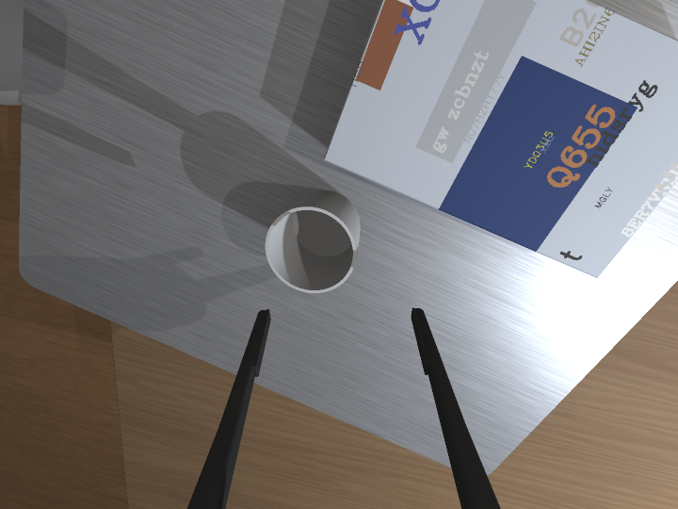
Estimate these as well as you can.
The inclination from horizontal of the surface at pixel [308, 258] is 86 degrees.
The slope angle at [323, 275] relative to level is 88 degrees.
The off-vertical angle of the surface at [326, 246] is 90 degrees.
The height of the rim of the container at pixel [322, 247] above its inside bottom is 4.5 cm.
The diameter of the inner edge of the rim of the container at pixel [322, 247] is 4.6 cm.
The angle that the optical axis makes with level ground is 66 degrees.
